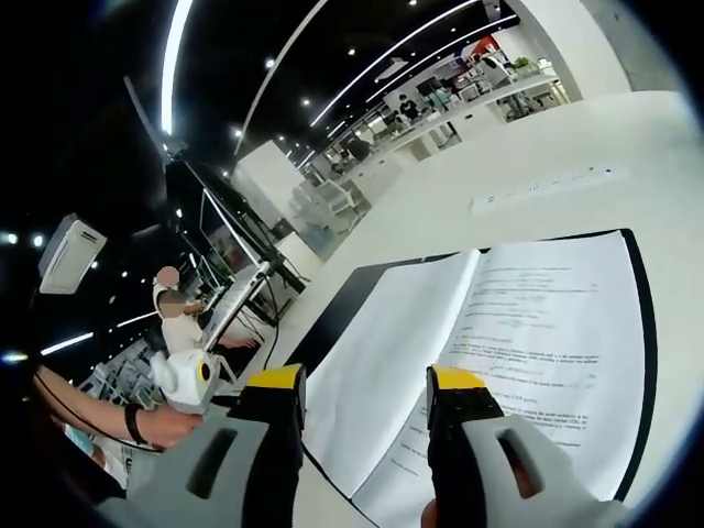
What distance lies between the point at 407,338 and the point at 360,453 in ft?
0.441

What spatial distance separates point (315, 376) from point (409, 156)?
2.765 m

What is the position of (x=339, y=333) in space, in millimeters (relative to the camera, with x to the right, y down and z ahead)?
(-34, 102, 355)

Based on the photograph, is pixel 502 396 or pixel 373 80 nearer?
pixel 502 396

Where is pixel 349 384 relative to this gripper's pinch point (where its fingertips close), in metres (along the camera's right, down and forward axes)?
(-0.018, 0.074, 0.123)

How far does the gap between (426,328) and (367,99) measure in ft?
19.041

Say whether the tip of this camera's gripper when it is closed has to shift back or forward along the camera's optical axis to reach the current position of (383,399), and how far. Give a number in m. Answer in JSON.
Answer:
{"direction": "forward", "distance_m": 0.074}

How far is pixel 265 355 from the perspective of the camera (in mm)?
477

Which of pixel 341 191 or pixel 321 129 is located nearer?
pixel 341 191

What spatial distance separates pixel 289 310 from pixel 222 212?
0.997 feet

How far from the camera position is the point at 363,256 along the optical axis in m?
0.533

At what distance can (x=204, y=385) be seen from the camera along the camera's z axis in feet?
0.656

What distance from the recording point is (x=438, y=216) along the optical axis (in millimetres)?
437

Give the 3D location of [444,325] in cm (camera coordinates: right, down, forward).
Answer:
(8.5, 5.7, 22.1)

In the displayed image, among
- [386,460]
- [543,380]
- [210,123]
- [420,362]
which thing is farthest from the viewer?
[210,123]

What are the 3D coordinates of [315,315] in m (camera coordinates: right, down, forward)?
(-0.095, 0.095, 0.468)

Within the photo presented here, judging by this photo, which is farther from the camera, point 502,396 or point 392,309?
point 392,309

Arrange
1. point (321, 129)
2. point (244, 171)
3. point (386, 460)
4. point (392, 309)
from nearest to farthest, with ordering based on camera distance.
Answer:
point (386, 460)
point (392, 309)
point (244, 171)
point (321, 129)

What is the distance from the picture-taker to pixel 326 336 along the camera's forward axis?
375 millimetres

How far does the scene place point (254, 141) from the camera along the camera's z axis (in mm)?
3924

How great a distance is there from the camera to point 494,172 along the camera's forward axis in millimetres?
412

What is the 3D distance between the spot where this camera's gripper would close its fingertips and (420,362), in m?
0.101

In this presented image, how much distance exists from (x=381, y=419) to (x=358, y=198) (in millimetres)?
3207

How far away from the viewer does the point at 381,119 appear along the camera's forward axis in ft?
14.181

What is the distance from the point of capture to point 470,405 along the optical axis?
69mm

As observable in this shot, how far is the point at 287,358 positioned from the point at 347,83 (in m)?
5.373

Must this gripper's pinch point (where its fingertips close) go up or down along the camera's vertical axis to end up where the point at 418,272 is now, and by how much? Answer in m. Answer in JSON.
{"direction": "up", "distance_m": 0.057}
